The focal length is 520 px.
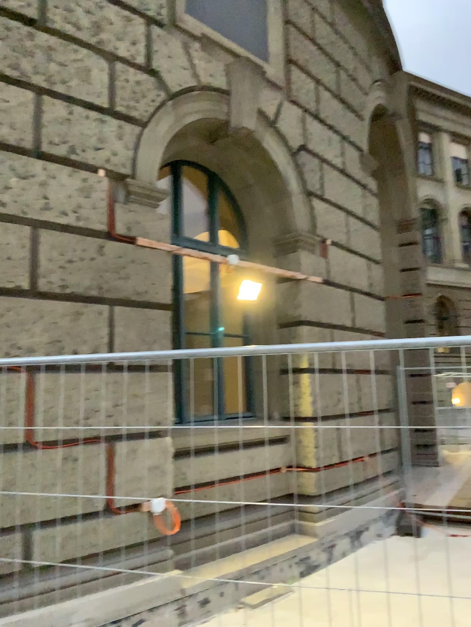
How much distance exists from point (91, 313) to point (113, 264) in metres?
0.43

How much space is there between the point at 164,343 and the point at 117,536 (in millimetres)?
1490

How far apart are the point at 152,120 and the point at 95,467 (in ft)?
9.38

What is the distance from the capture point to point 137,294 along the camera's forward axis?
4125 millimetres

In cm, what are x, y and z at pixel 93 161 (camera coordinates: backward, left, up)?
(-405, 110, 113)

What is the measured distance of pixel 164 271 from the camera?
14.2ft

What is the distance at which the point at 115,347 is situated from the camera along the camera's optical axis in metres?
3.90

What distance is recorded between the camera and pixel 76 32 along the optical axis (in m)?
4.07

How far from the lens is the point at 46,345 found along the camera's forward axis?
11.7 ft

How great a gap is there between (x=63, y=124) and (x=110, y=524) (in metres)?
2.90

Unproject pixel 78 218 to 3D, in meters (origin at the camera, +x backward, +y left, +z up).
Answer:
(-3.87, 1.15, 0.66)

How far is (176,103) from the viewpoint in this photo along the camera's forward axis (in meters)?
4.70

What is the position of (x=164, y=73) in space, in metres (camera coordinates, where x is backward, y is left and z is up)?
(-4.63, 0.62, 2.07)

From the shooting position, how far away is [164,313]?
4.31m

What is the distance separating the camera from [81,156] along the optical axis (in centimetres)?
398

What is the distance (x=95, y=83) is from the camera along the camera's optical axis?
4141 mm
